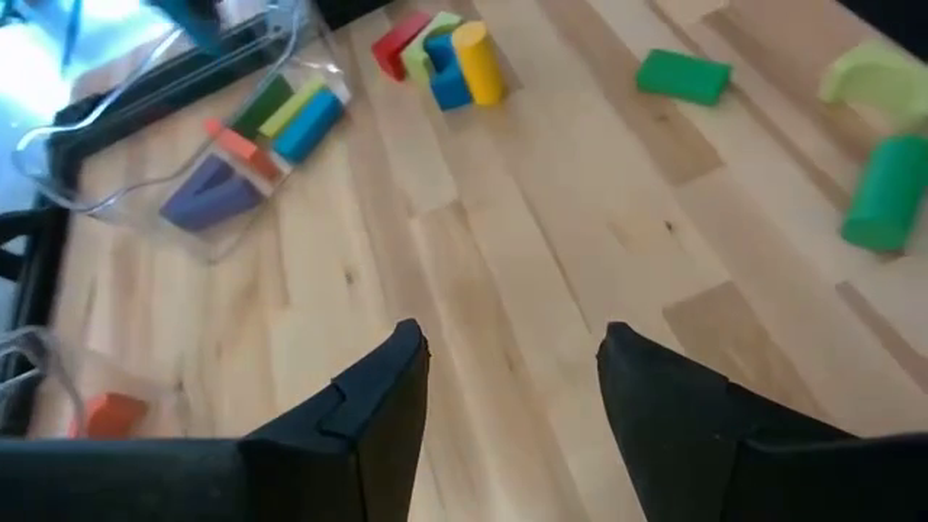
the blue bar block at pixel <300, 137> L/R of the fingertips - left
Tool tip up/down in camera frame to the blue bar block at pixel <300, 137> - up
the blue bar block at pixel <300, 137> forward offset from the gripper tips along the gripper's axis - 343 millimeters
